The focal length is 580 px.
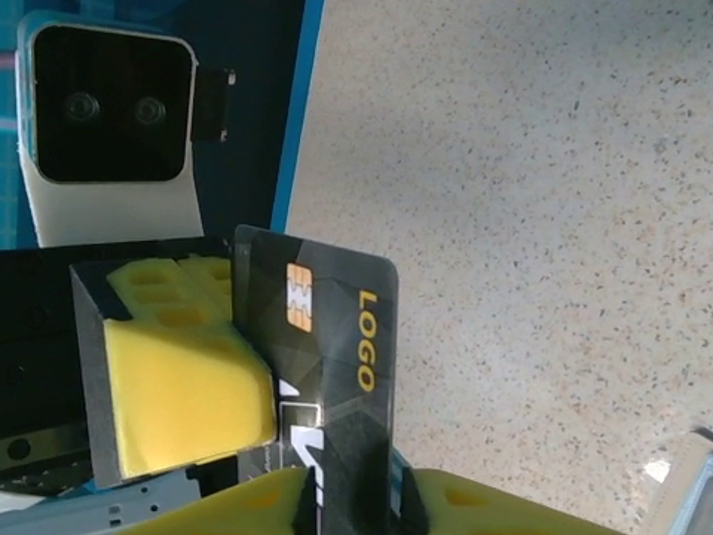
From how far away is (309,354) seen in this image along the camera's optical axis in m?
0.103

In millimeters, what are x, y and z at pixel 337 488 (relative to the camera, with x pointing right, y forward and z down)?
(-3, 98, 38)

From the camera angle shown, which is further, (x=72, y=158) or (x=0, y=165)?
(x=0, y=165)

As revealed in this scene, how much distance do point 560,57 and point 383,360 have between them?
0.336m

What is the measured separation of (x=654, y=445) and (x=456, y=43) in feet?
1.034

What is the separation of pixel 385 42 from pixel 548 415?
36.4cm

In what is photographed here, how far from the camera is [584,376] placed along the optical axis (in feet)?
1.109

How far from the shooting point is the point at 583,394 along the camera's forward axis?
1.107 ft

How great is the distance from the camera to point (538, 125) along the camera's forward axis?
0.376 meters

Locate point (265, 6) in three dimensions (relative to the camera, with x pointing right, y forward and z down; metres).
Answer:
(-0.111, 0.710, -0.317)

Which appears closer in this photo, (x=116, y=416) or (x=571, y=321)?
(x=116, y=416)

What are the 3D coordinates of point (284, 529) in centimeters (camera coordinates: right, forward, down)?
(-0.9, 6.9, 3.1)

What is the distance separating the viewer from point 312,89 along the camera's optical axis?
672mm

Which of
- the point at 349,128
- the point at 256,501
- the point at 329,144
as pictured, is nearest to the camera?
the point at 256,501

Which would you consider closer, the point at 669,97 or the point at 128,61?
the point at 128,61

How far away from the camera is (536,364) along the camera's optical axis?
36.9cm

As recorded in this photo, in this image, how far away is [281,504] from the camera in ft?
0.249

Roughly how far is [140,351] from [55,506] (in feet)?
1.308

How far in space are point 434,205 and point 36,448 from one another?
0.354m

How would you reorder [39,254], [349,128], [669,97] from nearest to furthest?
[39,254] → [669,97] → [349,128]

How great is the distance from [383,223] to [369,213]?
28mm

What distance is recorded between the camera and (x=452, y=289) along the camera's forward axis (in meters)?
0.443

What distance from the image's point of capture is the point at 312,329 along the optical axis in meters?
0.101
